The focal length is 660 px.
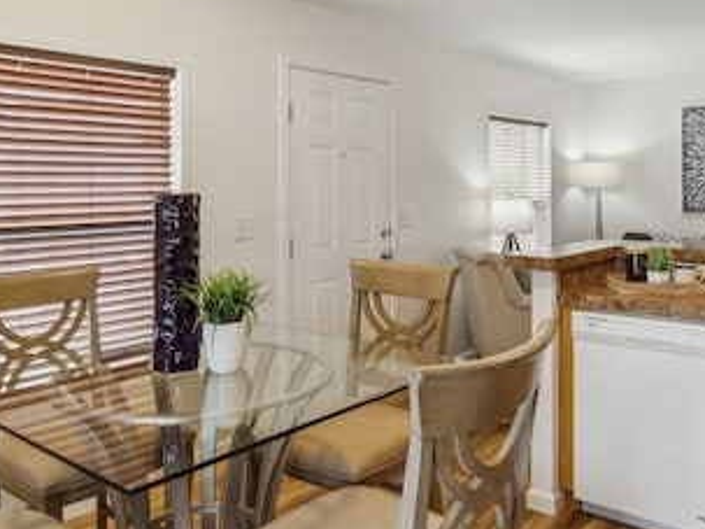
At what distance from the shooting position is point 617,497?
2615 mm

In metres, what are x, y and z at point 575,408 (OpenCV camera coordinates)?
(0.88, 0.55, 2.67)

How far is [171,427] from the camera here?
1636 millimetres

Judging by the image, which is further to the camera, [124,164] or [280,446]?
[124,164]

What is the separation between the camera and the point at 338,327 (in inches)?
153

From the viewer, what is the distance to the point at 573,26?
4090mm

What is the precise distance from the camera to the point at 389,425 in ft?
7.24

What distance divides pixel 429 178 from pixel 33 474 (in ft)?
10.2

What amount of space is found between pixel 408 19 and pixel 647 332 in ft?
7.87

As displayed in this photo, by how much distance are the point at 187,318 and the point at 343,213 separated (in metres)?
1.93

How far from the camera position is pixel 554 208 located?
5.96 m

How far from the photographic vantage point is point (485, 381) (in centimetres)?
120

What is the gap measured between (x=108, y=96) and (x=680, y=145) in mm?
5079

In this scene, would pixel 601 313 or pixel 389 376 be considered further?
pixel 601 313

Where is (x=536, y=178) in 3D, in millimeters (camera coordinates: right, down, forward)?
(1647, -781, 5796)

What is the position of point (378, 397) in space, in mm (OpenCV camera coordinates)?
(73, 341, 1823)

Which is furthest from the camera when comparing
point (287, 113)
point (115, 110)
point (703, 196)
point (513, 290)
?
point (703, 196)

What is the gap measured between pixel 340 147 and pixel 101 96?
1424 mm

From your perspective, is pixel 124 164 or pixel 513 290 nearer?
pixel 124 164

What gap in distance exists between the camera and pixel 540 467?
279cm

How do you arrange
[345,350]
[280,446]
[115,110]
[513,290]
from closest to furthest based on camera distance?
[280,446]
[345,350]
[115,110]
[513,290]

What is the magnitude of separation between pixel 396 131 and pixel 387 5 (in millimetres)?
839

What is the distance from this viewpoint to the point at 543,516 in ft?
9.11
